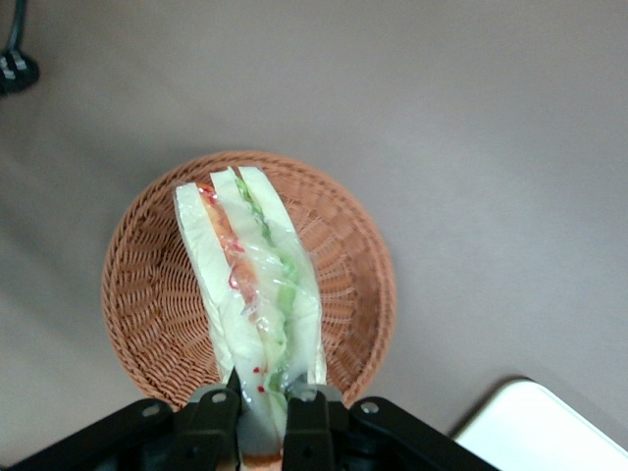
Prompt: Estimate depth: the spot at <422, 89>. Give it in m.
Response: About 0.39 m.

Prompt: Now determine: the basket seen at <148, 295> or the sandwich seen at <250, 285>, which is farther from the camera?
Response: The basket lies farther out.

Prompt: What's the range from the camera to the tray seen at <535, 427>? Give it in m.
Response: I'd say 0.43 m.

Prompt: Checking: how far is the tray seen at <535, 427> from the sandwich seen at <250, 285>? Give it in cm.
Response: They're about 44 cm apart.

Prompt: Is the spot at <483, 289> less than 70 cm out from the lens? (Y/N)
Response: Y

